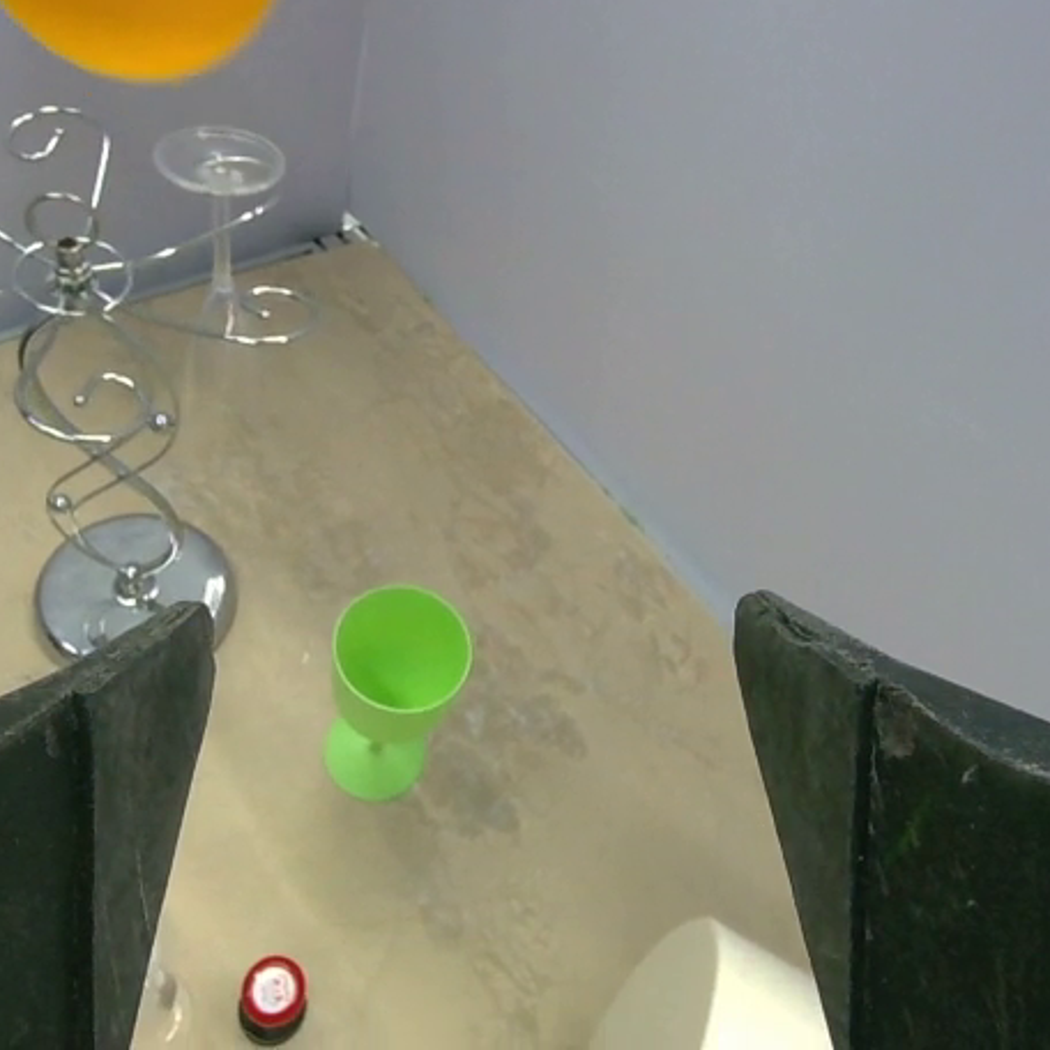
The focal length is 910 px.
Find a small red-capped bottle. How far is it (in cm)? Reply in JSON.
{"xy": [272, 991], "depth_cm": 49.7}
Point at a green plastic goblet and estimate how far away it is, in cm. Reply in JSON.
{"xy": [401, 645], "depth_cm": 58.8}
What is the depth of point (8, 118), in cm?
74.6
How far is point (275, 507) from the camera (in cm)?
78.2
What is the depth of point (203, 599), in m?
0.695
